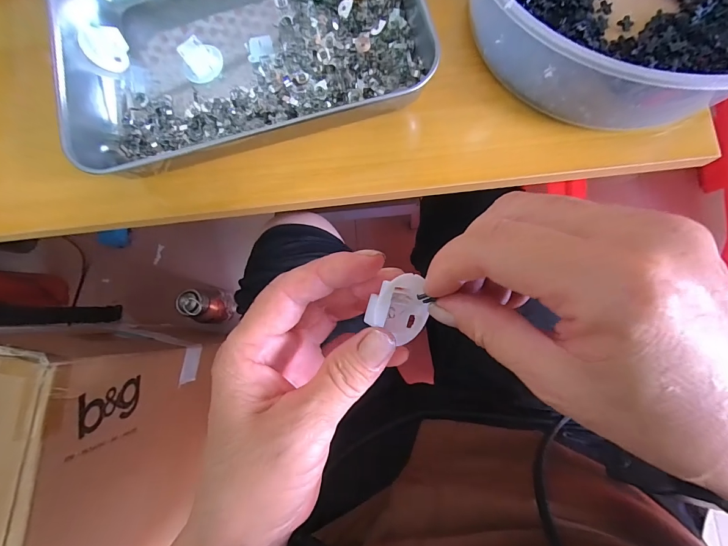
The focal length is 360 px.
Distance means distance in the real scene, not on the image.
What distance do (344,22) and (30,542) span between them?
0.518 m

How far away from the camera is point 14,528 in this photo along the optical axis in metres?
0.307

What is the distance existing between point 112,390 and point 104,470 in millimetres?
91

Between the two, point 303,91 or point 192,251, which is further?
point 192,251

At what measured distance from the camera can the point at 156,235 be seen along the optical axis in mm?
815

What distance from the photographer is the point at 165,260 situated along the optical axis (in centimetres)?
81.4

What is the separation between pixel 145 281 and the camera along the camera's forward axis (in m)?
0.817

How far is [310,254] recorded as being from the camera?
36.8 cm

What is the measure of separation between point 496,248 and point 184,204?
27.3 centimetres

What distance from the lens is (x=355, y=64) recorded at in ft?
0.869

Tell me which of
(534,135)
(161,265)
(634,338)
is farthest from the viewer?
(161,265)

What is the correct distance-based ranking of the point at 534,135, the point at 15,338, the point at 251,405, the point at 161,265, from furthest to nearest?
the point at 161,265 → the point at 15,338 → the point at 534,135 → the point at 251,405

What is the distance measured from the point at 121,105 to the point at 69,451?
32.5 cm

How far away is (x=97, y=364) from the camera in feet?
1.203

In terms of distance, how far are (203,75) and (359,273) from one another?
239 mm

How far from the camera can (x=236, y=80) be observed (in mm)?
279

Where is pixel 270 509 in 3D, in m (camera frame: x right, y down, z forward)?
(-0.035, 0.088, 0.132)

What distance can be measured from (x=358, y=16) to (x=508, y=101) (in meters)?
0.129

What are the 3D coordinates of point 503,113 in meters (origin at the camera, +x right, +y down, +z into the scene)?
(0.108, -0.123, 0.274)

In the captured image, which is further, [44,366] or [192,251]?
[192,251]

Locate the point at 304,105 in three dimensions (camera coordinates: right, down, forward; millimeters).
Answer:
(-44, -124, 264)

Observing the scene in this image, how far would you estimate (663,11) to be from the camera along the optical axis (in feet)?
0.846

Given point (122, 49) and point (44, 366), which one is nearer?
point (122, 49)
